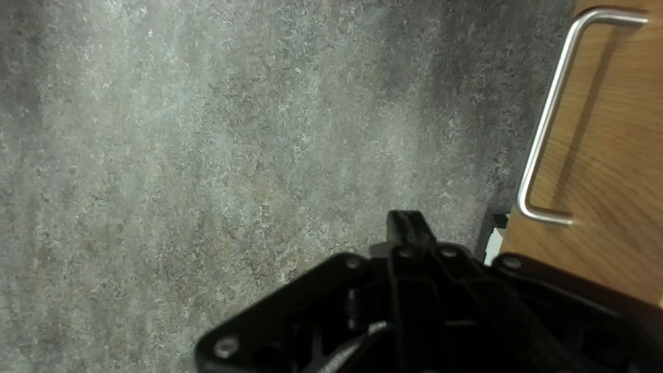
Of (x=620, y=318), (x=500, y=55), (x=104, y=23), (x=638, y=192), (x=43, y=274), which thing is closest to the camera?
(x=620, y=318)

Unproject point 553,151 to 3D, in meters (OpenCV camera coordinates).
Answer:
(0.136, -0.022, 0.234)

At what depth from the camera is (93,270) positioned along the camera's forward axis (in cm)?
129.2

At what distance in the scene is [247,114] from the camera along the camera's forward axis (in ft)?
3.450

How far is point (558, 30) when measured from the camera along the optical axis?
882 mm

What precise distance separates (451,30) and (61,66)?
107.1 centimetres

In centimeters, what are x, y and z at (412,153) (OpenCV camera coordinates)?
(21.2, -9.1, 101.9)

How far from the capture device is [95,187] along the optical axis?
3.906ft

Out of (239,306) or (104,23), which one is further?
(239,306)

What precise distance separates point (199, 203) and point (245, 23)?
0.538 metres

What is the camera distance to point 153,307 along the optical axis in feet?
4.267

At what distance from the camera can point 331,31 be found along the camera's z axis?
3.137 feet

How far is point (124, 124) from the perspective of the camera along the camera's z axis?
43.79 inches

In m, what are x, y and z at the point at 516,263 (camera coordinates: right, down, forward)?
(0.057, 0.024, 0.118)

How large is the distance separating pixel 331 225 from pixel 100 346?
1006 mm

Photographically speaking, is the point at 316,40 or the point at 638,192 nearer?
the point at 638,192

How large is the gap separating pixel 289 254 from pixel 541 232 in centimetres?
98.5

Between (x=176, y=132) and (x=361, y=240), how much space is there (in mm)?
622

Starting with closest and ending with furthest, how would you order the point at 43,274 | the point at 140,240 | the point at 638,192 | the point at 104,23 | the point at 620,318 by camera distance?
1. the point at 620,318
2. the point at 638,192
3. the point at 104,23
4. the point at 140,240
5. the point at 43,274

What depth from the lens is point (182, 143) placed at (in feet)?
3.629

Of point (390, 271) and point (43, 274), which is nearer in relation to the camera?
point (390, 271)

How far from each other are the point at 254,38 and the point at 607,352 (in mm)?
1024

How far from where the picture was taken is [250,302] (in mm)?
1234
